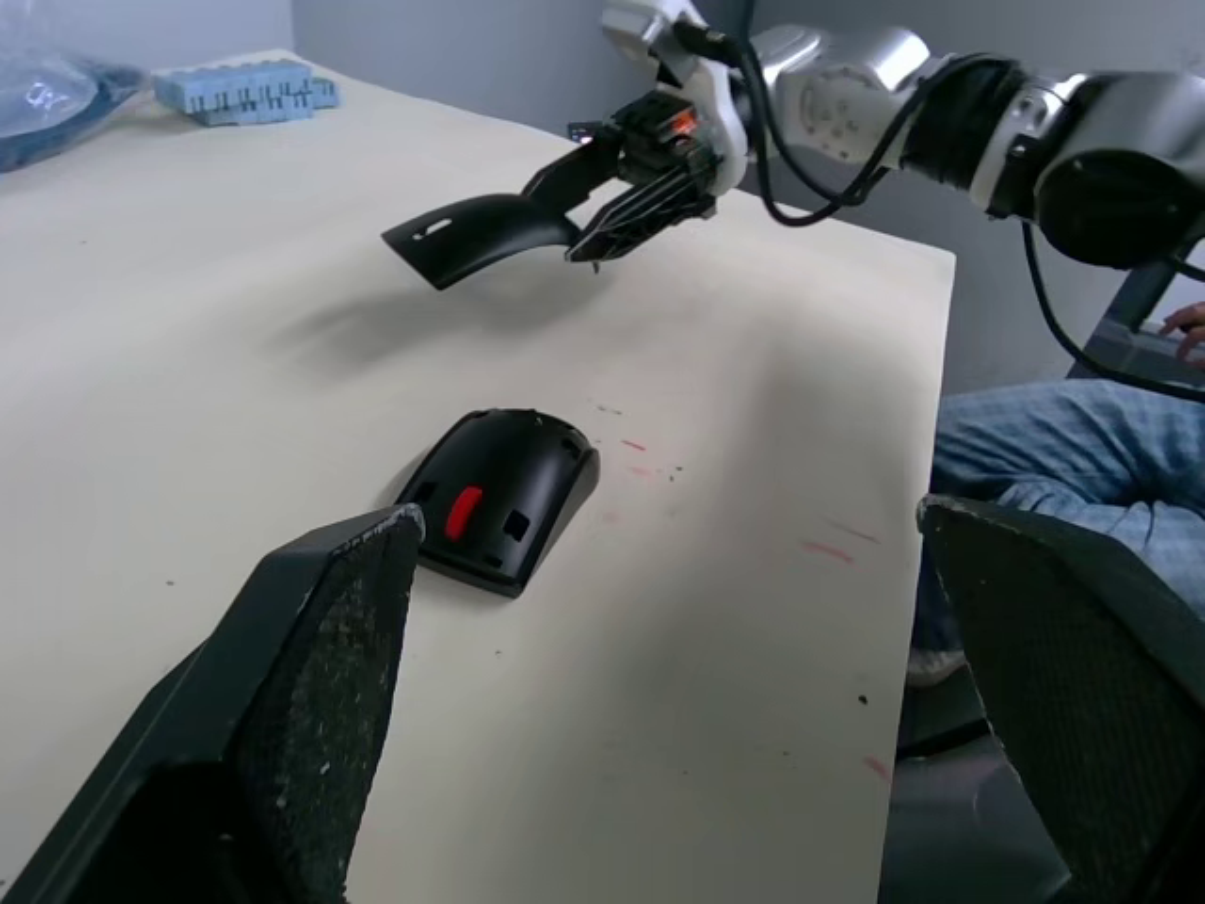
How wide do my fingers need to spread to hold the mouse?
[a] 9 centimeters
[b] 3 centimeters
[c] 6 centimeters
c

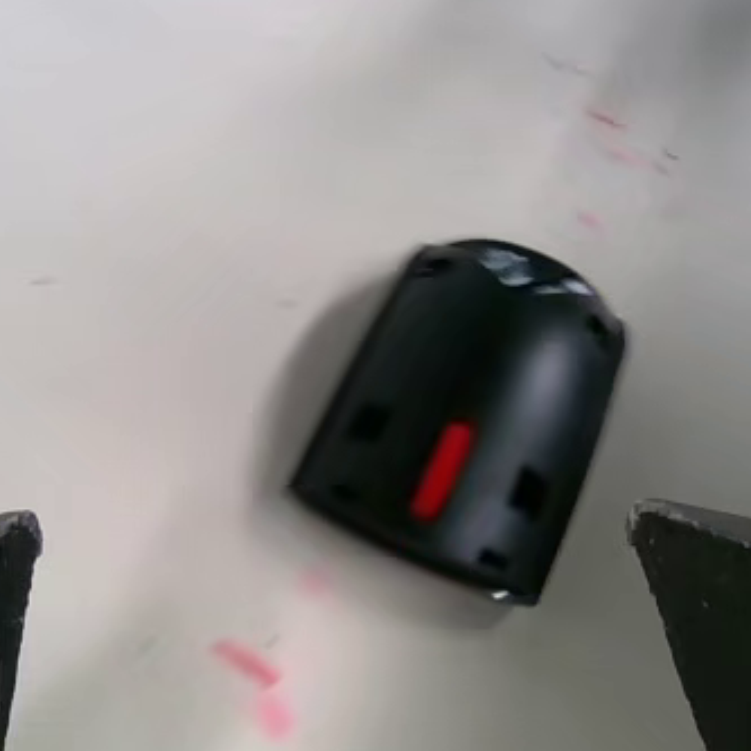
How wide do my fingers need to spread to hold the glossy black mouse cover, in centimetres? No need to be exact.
6 centimeters

